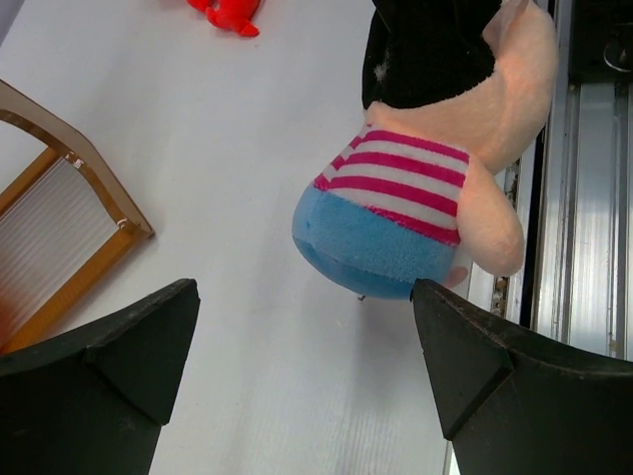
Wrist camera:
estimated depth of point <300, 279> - 31.2 cm
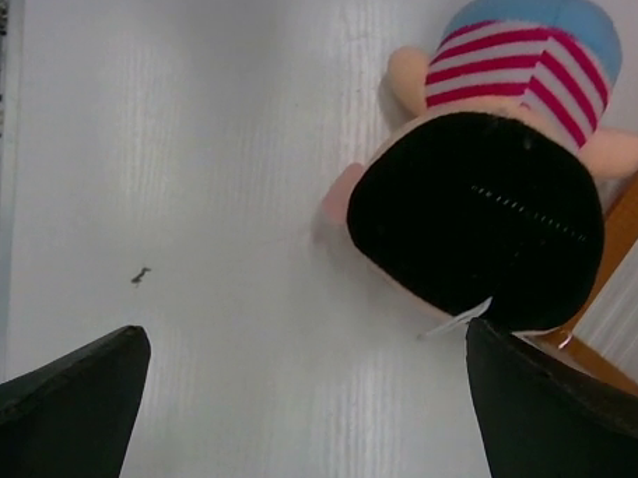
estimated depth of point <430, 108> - 26.7 cm
